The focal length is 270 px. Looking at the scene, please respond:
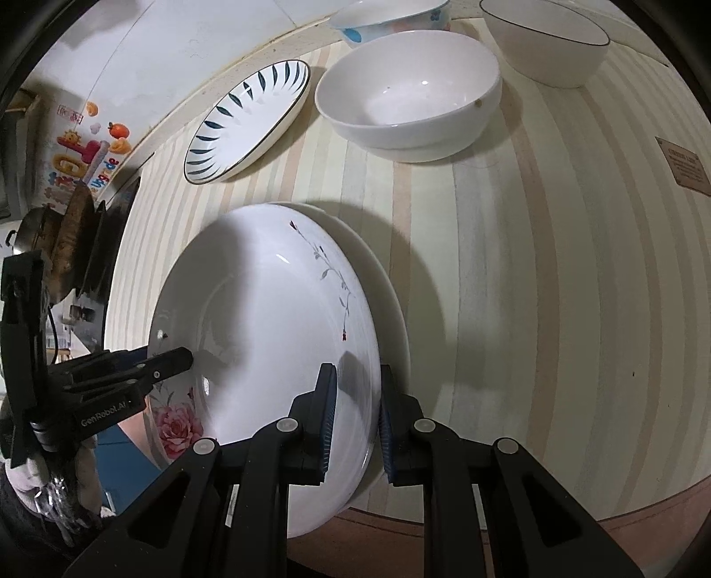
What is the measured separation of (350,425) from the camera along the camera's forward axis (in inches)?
5.01

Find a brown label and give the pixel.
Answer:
(686, 164)

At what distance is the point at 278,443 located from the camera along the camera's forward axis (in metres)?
0.069

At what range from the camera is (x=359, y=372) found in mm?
126

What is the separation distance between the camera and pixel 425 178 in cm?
16.1

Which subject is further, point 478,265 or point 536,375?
point 478,265

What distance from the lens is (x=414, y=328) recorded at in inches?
5.92

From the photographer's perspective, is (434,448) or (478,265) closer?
(434,448)

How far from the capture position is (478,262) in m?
0.141

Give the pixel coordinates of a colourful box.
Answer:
(84,150)

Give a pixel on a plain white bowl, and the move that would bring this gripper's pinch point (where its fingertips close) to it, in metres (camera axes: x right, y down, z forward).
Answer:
(409, 98), offset (0.044, -0.203, 0.046)

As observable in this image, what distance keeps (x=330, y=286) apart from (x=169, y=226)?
0.287 metres

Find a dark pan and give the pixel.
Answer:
(61, 242)

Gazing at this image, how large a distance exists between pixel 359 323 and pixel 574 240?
13.2cm

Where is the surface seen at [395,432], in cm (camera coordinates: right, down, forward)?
(1.3, 4.0, 7.7)

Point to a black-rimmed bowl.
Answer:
(546, 40)

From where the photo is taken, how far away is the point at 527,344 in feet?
0.403

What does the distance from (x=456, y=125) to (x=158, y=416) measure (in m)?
0.278

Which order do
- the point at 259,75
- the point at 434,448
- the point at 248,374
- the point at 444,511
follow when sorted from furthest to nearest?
the point at 259,75 → the point at 248,374 → the point at 434,448 → the point at 444,511

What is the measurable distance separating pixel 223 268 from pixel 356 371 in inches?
4.92

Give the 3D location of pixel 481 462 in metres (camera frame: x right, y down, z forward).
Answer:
(0.038, 0.047, 0.064)

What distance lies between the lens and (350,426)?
0.417 feet
